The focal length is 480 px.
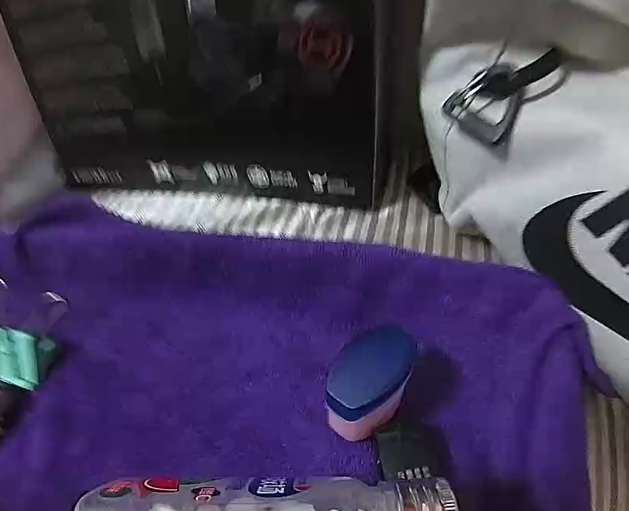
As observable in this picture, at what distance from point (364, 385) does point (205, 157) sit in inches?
6.97

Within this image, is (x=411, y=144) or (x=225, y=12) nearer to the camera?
(x=225, y=12)

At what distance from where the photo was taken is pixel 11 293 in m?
0.219

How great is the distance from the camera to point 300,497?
8.8cm

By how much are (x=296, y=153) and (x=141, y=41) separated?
104 millimetres

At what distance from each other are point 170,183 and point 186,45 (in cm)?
9.6

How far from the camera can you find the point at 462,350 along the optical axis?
18.2 cm

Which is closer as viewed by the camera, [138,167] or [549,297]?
[549,297]

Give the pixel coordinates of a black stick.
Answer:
(407, 452)

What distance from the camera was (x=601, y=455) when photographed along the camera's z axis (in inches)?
6.28

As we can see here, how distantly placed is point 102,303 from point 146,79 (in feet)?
0.406

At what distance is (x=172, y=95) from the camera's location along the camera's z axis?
0.243m

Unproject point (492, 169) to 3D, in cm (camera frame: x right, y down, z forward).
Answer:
(7.8, -4.1, 19.9)

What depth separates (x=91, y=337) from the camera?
20.6 cm

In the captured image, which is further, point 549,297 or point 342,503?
point 549,297

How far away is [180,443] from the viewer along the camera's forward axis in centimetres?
16.6

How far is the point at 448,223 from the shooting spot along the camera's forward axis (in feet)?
0.863

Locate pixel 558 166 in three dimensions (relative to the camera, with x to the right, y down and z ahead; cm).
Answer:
(9.4, -4.0, 16.7)
